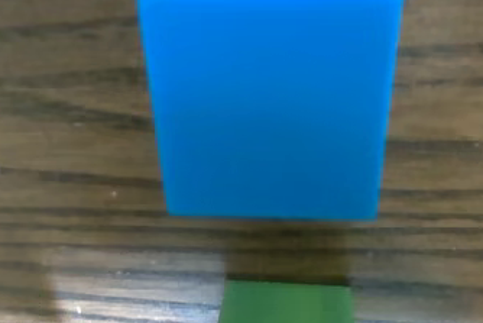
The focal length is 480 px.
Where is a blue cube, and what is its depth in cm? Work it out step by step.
Pixel: (272, 36)
Opposite edges: (151, 92), (391, 92)
Apparent size = 391 - 151 = 240 px
True size: about 2.5 cm
Depth = focal length * true size / apparent size = 480 * 2.5 / 240 = 5.0 cm
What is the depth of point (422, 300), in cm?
9.9
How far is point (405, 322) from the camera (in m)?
0.102
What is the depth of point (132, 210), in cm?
9.1
